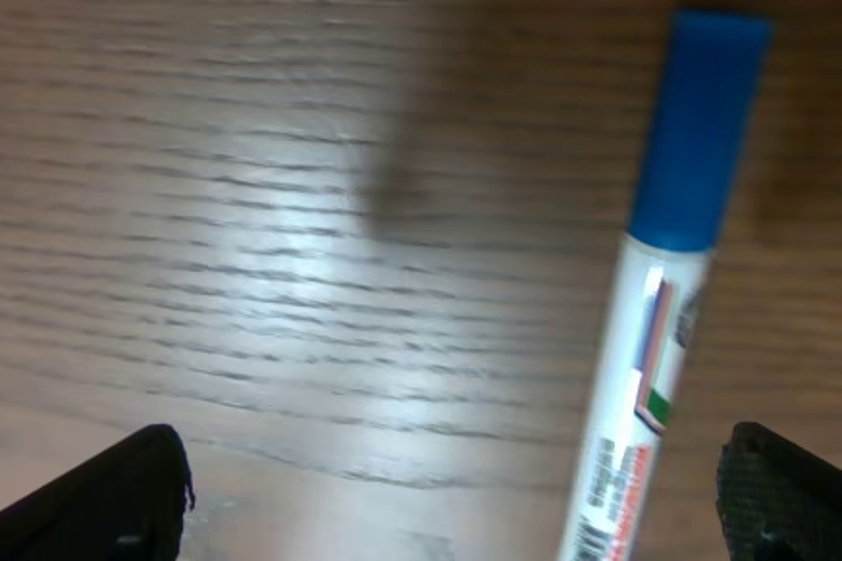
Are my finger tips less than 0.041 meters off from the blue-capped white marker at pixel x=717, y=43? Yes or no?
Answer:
no
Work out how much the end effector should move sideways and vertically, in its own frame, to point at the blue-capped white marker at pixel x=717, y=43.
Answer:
0.041 meters to the right, 0.060 meters up
